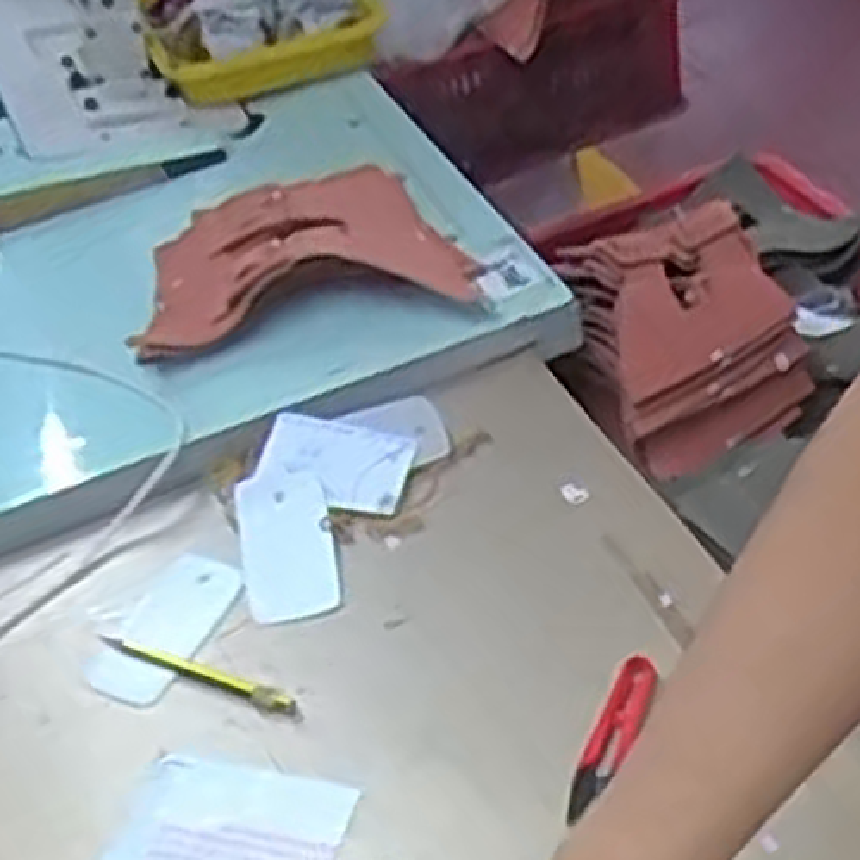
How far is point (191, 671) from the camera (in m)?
0.741
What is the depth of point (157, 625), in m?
0.775
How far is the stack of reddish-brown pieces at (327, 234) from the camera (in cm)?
94.6
